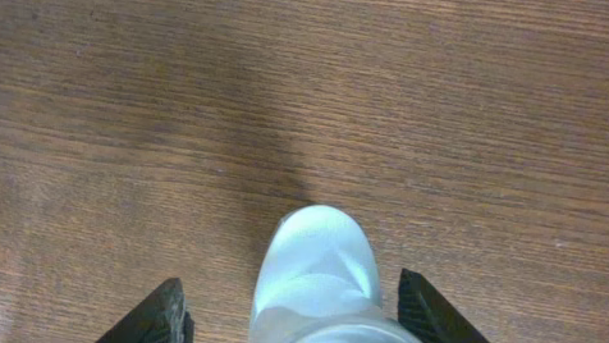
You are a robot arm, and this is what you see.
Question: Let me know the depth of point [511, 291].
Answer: Approx. 0.200 meters

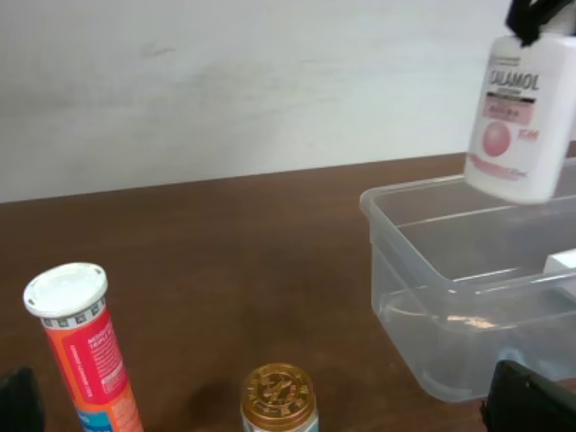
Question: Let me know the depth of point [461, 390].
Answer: Approx. 0.295 meters

